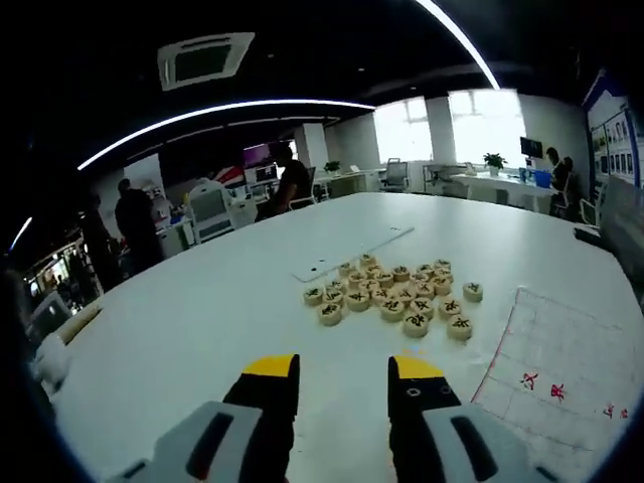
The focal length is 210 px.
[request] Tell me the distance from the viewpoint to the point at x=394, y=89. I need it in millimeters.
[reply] 3490 mm
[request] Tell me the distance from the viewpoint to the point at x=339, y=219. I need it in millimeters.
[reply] 632 mm
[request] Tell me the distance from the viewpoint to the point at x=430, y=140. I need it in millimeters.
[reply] 3983 mm
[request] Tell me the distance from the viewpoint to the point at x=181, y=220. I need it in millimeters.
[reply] 2564 mm
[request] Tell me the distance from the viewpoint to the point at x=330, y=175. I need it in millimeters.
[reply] 4171 mm
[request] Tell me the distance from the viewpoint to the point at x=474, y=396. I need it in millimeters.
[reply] 112 mm
